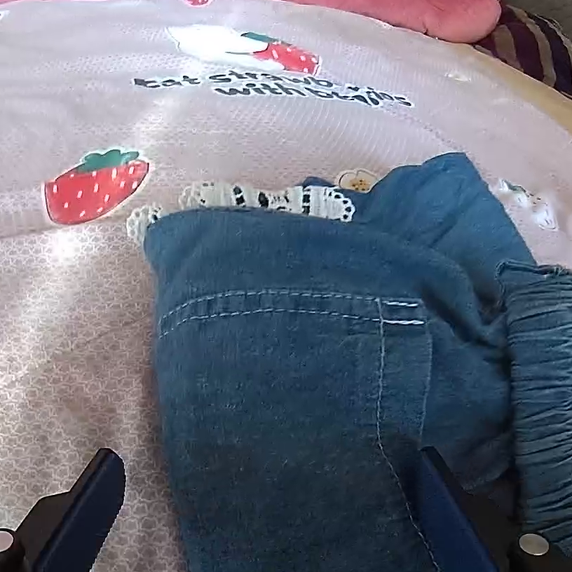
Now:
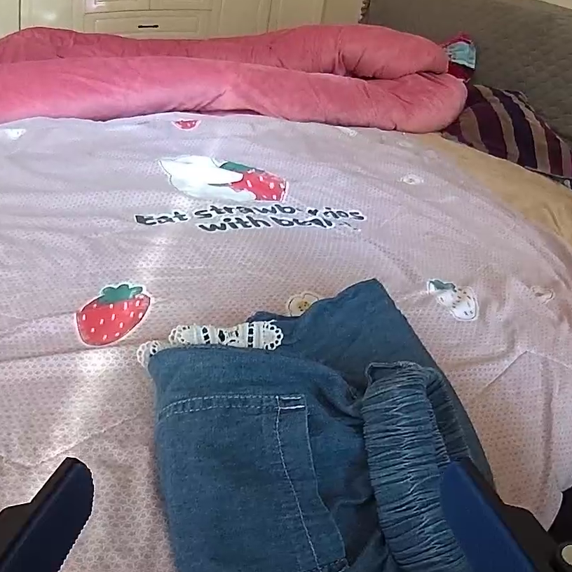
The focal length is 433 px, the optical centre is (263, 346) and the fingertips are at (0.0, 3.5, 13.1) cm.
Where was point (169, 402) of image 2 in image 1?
[181, 299]
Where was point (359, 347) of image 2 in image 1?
[457, 237]
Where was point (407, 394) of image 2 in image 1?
out of view
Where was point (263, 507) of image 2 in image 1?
[362, 506]
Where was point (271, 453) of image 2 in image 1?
[364, 407]
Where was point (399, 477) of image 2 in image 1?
[558, 455]
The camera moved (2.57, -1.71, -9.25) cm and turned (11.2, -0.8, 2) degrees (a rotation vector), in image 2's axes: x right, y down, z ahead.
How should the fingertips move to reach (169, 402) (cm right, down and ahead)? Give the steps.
Match in image 1: (181, 299)
Lens distortion: too large to triangulate
Depth by eye ≈ 21.7 cm
Right of the camera = (x - centre x) * depth / focal length = (169 - 263) * 21.7 / 433 = -4.7 cm
Down from the camera = (y - centre y) * depth / focal length = (402 - 346) * 21.7 / 433 = 2.8 cm
From the fingertips = (right, down, depth) - fingertips = (-4.7, 2.8, 21.7) - (0.0, 3.5, 13.1) = (-4.7, -0.7, 8.6) cm
Between the fingers? no
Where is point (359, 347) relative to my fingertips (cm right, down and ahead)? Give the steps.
Match in image 1: (457, 237)
Lens distortion: too large to triangulate
Depth by eye ≈ 27.4 cm
Right of the camera = (x - centre x) * depth / focal length = (359 - 263) * 27.4 / 433 = 6.1 cm
Down from the camera = (y - centre y) * depth / focal length = (347 - 346) * 27.4 / 433 = 0.1 cm
From the fingertips = (right, down, depth) - fingertips = (6.1, 0.1, 27.4) - (0.0, 3.5, 13.1) = (6.1, -3.4, 14.3) cm
Between the fingers? no
